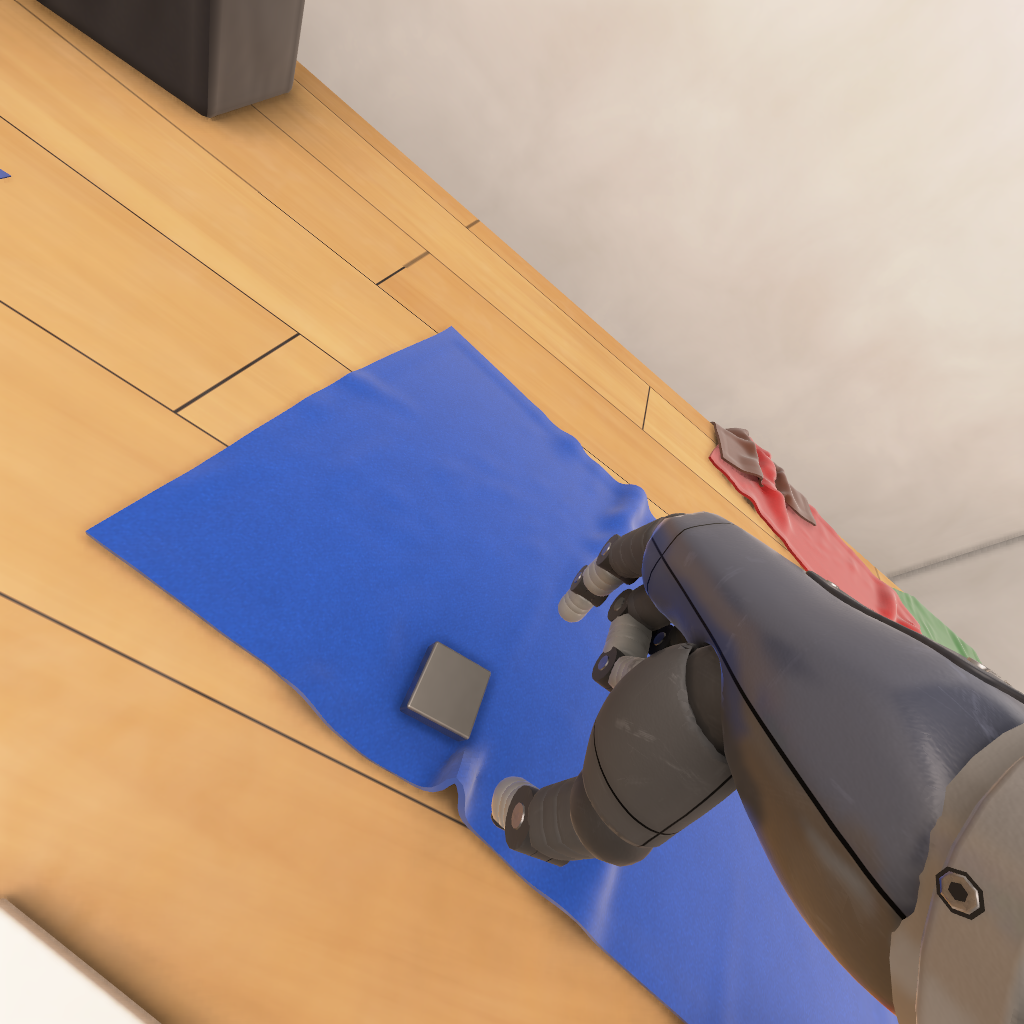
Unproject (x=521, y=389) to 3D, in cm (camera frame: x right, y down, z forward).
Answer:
(1.1, -14.4, 51.0)

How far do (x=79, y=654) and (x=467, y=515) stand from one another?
0.796 feet

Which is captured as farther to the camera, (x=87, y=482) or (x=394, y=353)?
(x=394, y=353)

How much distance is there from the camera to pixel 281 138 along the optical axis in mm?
494

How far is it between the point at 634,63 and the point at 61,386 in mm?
1350

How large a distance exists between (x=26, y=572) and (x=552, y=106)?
56.32 inches

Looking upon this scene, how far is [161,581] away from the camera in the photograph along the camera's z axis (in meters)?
0.232

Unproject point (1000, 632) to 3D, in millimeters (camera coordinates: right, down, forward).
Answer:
(1570, 387, 1389)

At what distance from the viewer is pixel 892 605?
0.779 m

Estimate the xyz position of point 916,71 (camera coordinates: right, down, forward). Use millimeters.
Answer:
(841, -916, 899)

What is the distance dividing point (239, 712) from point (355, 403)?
23.8 cm

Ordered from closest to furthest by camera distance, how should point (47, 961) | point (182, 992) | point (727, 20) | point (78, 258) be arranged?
point (47, 961)
point (182, 992)
point (78, 258)
point (727, 20)

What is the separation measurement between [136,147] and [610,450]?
538 mm

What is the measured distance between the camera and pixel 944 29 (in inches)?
33.64

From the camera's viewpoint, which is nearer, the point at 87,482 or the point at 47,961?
the point at 47,961

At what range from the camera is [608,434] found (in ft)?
1.862

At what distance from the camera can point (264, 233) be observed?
40.6 centimetres

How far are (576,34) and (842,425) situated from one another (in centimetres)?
131.7

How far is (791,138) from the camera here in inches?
40.03

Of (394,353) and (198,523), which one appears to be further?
(394,353)

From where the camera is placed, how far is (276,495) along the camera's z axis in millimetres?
289

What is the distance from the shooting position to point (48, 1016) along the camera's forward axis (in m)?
0.149

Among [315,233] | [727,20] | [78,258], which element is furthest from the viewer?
[727,20]
